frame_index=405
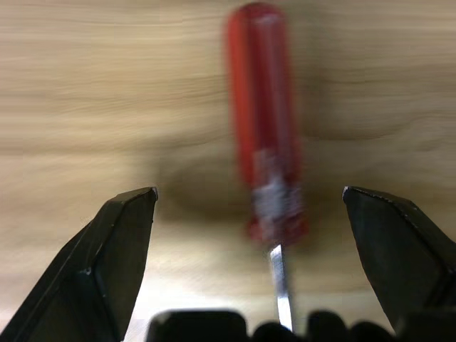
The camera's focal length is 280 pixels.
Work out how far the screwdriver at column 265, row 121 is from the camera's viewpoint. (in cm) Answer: 9.5 centimetres.
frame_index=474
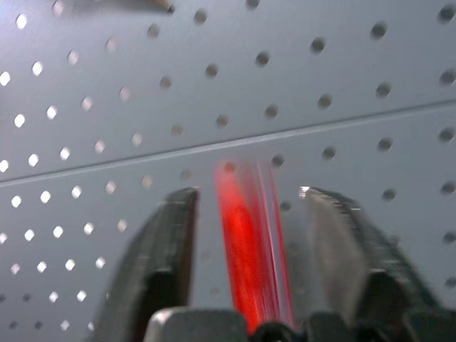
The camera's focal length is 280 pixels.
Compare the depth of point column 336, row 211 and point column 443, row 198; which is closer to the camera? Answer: Point column 336, row 211.
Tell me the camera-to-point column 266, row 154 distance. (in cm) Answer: 14.8 centimetres.
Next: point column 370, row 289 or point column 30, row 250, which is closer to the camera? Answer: Point column 370, row 289.
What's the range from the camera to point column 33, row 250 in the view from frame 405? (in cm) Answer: 11.6 centimetres.
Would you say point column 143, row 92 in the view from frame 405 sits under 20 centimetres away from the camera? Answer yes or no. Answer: Yes.
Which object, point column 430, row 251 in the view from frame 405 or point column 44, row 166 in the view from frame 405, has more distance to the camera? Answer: Point column 44, row 166 in the view from frame 405.
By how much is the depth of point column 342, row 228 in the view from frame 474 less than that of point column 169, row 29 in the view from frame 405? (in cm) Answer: 3.6 centimetres.
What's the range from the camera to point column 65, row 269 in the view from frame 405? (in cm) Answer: 6.0 centimetres.
